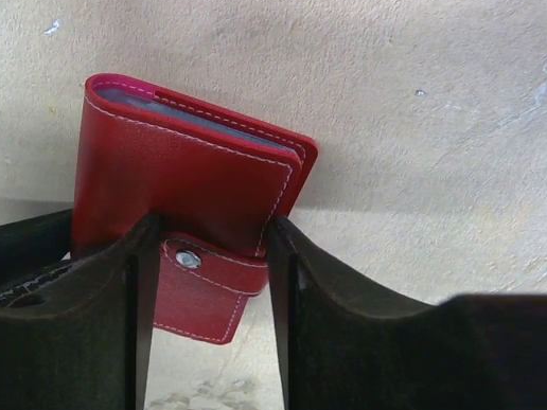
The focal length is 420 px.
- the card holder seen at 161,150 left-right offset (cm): left 1.6
